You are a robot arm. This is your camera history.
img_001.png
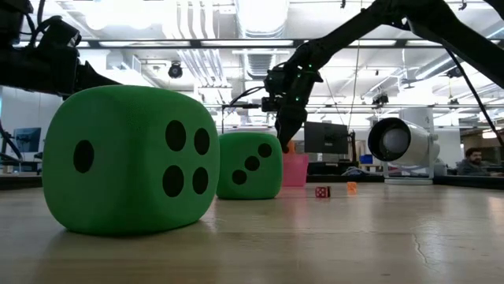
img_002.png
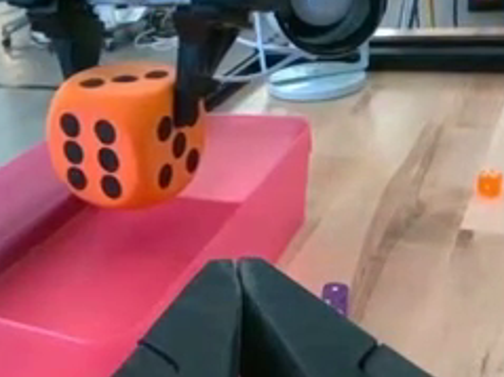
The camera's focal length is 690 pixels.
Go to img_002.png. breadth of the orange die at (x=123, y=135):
0.102m.
